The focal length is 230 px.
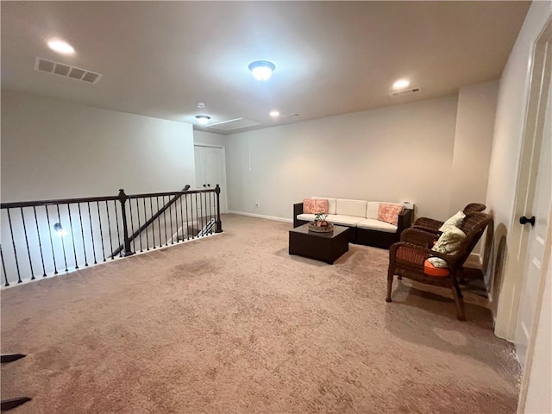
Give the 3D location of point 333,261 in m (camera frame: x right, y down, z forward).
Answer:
(0.84, 0.81, 3.43)

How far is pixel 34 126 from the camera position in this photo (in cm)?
383

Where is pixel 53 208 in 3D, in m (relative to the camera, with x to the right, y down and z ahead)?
(-3.93, 0.02, 4.11)

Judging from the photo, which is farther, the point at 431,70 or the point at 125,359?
the point at 431,70

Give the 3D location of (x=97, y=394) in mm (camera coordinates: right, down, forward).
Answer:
(-1092, 1150, 1429)

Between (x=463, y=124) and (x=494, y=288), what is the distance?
253cm

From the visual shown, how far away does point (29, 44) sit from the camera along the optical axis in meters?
2.31

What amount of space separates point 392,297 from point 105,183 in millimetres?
5427

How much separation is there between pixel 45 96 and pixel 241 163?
4432mm

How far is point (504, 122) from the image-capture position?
2580 mm

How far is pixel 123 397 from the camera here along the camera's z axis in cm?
141

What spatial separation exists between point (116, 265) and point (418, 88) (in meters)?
5.26

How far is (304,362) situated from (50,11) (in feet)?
10.9

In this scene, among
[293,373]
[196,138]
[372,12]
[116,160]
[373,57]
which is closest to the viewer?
[293,373]

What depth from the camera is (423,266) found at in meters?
2.23

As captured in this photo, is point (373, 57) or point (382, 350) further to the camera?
point (373, 57)

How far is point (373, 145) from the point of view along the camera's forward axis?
15.9 feet

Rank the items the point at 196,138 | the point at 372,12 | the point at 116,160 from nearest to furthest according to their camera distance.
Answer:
the point at 372,12
the point at 116,160
the point at 196,138

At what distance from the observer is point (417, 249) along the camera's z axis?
7.52 ft

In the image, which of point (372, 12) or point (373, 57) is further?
point (373, 57)

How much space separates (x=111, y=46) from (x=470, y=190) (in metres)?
5.02

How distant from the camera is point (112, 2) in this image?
175 cm

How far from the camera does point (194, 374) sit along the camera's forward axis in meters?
1.57
